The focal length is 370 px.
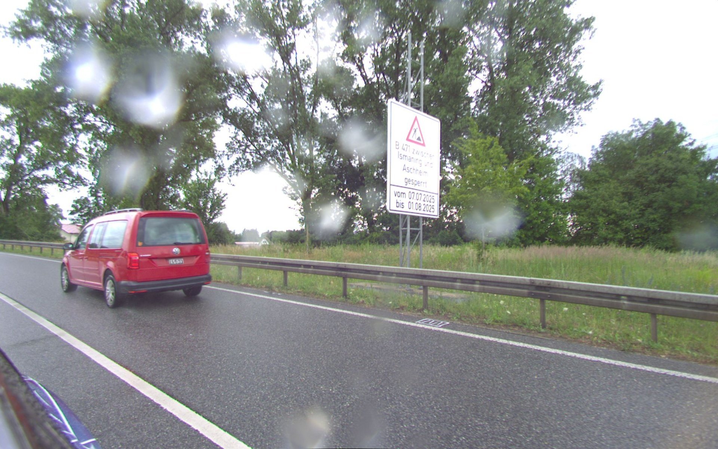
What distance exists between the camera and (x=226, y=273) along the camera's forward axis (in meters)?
6.30

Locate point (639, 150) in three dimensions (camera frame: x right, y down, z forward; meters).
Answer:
(23.65, -5.83, 30.88)

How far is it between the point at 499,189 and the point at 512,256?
258cm

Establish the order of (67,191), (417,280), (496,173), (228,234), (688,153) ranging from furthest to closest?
(67,191), (688,153), (496,173), (417,280), (228,234)

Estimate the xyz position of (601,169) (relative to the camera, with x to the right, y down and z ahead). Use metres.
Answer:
(20.77, -4.37, 31.27)

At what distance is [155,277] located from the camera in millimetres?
5786

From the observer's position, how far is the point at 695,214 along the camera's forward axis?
2429cm

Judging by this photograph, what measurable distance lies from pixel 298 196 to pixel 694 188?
24.6m

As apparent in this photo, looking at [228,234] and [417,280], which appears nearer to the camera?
[228,234]

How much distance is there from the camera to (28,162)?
51726 mm

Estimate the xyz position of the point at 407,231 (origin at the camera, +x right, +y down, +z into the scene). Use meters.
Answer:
(4.97, 0.76, 34.63)

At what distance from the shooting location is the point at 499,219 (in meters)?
15.2

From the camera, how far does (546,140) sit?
30061 millimetres

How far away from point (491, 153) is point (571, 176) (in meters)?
20.0

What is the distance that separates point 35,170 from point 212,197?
45.8 m

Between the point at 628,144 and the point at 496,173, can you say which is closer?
the point at 496,173

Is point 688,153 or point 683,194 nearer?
point 683,194

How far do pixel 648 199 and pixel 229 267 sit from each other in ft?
101

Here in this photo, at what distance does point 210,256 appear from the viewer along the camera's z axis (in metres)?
6.12

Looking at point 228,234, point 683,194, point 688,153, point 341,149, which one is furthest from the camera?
point 341,149

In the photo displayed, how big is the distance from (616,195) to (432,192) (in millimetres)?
25719

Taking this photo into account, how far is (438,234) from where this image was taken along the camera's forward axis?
3444 cm

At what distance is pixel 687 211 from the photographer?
77.6 feet
